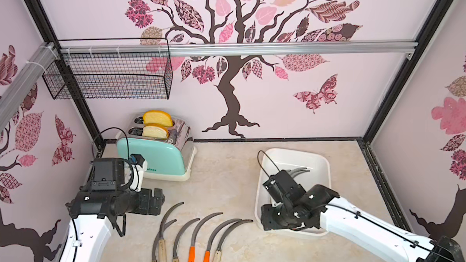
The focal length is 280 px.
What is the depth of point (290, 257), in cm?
90.9
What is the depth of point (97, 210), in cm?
51.0
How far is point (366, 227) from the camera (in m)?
0.507
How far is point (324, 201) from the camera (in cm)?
57.2
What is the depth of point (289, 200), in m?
0.627
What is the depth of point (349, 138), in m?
1.293
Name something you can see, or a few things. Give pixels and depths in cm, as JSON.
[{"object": "pale bread slice", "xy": [154, 131], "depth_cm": 99.7}]
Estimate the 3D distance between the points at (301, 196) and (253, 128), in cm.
66.8
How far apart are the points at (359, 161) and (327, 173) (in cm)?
24.1
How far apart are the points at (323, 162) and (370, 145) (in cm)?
36.3
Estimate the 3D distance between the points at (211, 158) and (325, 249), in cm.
55.2
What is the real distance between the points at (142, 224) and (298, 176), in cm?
61.5
